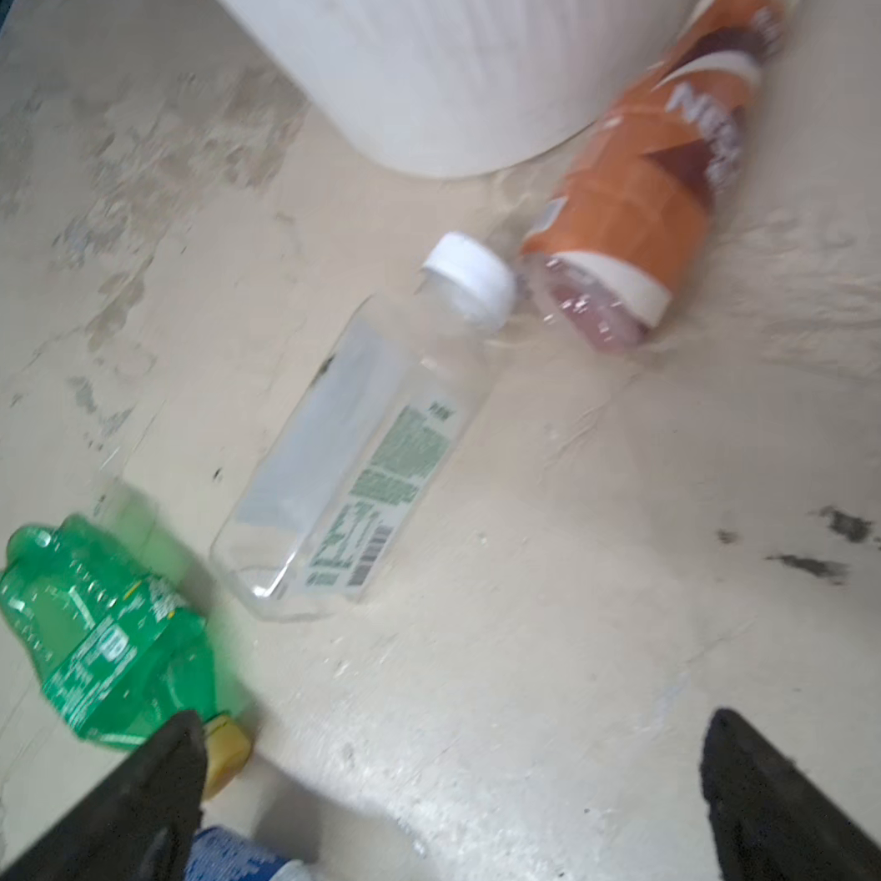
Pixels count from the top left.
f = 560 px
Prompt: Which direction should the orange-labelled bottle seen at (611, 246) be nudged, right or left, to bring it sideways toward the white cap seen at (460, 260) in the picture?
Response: left

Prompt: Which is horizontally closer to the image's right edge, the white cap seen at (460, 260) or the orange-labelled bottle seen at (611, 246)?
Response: the orange-labelled bottle

